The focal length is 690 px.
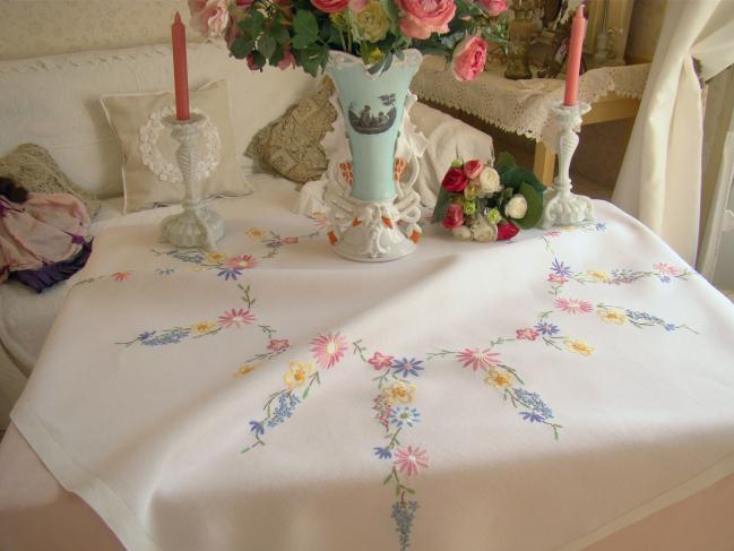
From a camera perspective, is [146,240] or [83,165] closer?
[146,240]

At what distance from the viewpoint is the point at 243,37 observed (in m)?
0.97

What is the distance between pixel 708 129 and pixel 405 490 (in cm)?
196

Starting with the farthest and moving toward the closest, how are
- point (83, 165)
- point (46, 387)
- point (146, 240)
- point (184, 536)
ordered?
point (83, 165)
point (146, 240)
point (46, 387)
point (184, 536)

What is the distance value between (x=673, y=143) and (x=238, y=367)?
5.72 feet

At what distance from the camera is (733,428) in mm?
754

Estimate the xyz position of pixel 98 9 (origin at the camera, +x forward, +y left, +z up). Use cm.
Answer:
(227, 88, 87)

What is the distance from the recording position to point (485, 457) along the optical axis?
0.73 meters

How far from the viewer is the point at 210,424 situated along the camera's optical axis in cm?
75

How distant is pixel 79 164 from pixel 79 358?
4.46 ft

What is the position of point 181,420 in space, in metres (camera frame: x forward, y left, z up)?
(0.75, 0.20, -0.16)

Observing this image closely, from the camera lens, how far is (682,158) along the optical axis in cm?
212

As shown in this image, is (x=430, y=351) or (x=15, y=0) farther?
(x=15, y=0)

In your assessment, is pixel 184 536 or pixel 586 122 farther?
pixel 586 122

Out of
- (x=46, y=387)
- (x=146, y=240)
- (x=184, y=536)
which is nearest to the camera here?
(x=184, y=536)

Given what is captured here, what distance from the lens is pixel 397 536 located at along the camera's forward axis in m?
0.71

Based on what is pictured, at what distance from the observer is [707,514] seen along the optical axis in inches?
30.8

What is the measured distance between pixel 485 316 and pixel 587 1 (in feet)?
6.04

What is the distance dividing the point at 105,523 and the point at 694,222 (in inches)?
78.8

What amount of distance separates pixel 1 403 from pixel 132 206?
67 cm

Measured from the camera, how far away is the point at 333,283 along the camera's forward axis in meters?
1.01

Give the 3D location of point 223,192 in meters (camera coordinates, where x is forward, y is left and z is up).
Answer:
(2.13, 0.44, 0.26)

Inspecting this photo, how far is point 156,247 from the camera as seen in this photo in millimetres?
1180
